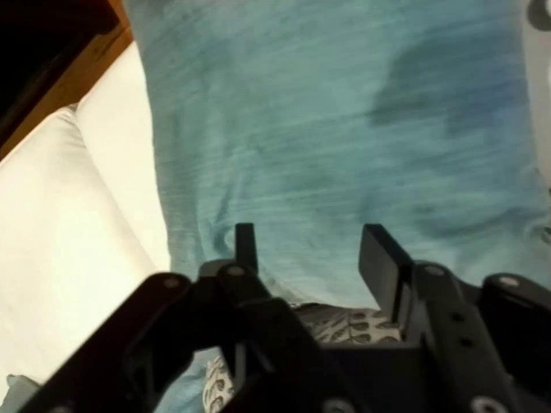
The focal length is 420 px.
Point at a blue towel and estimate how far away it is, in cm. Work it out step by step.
Location: (317, 143)
Endpoints: (155, 155), (536, 155)
Span in the image = 536 - 155 = 381 px
Physical span ≈ 29.6 cm
Depth = focal length · physical span / span in the image = 420 · 29.6 / 381 = 32.6 cm
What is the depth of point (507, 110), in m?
0.271
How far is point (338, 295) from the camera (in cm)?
35.2
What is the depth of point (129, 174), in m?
0.613
